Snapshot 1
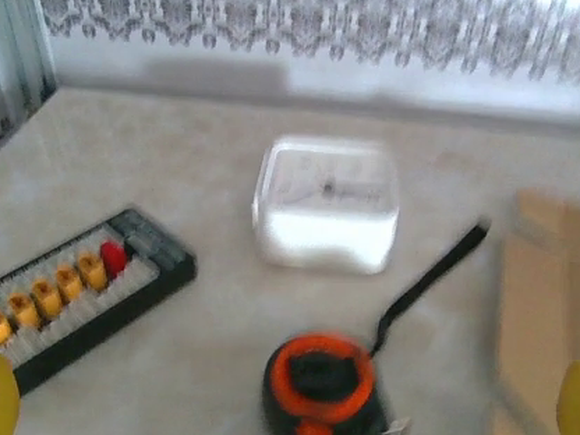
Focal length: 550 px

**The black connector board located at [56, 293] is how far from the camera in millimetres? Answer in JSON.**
{"estimate_mm": 302}

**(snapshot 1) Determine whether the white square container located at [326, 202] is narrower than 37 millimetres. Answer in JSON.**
{"estimate": false}

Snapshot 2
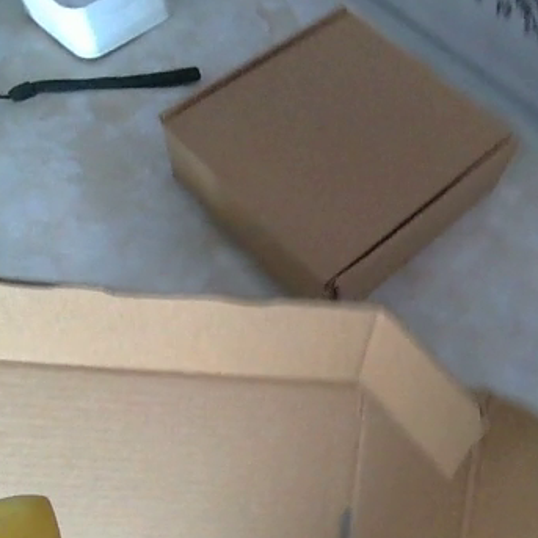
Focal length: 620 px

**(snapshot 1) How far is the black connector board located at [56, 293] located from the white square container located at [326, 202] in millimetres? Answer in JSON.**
{"estimate_mm": 166}

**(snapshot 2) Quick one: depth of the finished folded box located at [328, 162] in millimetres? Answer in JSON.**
{"estimate_mm": 354}

